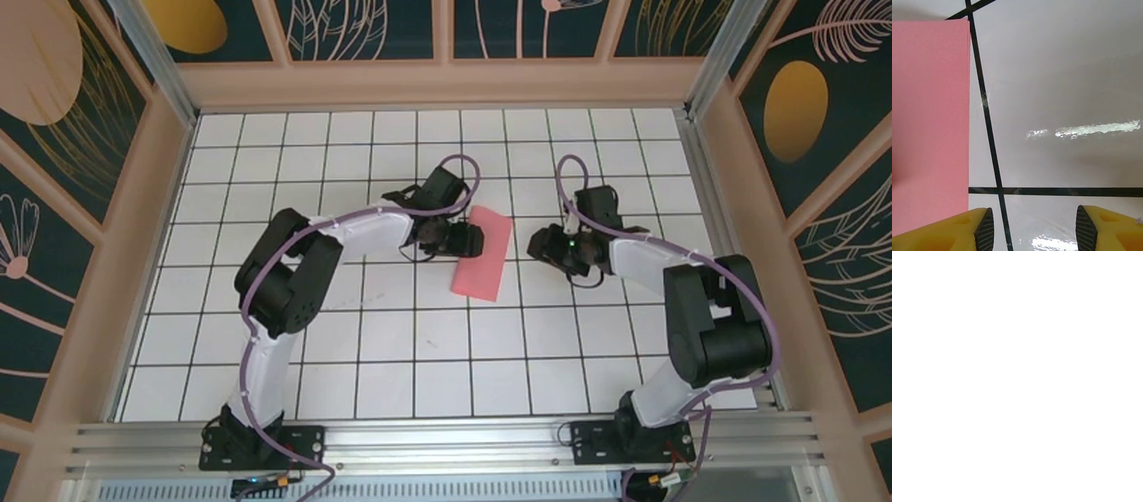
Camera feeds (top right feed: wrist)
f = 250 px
On which side, left or right, of the fingers is the paper at pixel [913, 119]?
Left, that's it.
What's the tool-frame vertical offset between the gripper's line and the paper at pixel [913, 119], in cm?
Just 0.4 centimeters up.
How deep is the paper at pixel [913, 119] relative to the fingertips, in the gripper's pointing direction, in cm?
8.2 centimeters.
